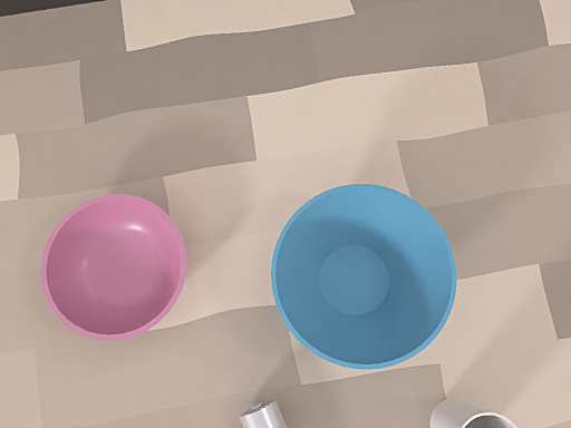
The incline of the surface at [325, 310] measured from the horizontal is 57°.
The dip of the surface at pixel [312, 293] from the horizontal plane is 57°.
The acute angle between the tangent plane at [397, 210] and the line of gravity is 25°.
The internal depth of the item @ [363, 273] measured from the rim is 0.043 metres.
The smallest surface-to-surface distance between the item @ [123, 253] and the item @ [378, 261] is 0.051 metres.
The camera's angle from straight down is 11°.
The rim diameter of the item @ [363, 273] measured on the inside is 0.087 metres.
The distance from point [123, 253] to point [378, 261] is 0.148 metres.
